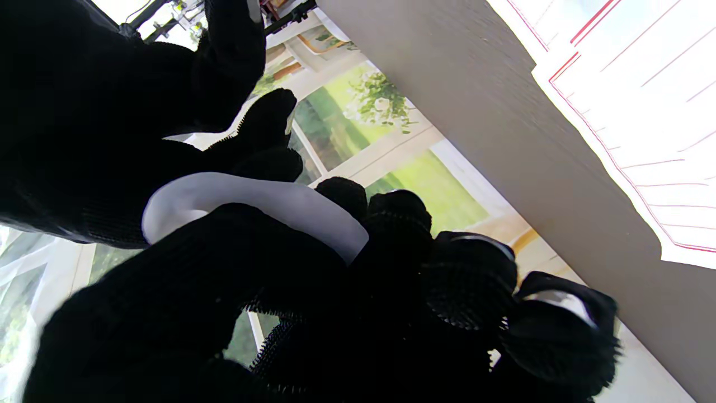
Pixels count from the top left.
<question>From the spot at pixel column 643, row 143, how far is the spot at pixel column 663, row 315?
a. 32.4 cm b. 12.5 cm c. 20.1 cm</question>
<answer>c.</answer>
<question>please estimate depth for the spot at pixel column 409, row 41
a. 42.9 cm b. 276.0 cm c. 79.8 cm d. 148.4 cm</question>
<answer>a.</answer>
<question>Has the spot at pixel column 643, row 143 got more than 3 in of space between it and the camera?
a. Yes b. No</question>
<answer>a.</answer>
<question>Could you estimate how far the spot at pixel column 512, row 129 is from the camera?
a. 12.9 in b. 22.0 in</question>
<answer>a.</answer>
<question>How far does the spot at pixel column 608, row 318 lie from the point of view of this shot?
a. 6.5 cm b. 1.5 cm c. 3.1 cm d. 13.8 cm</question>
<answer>a.</answer>
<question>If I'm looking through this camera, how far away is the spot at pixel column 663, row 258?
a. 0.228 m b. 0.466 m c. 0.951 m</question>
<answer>a.</answer>
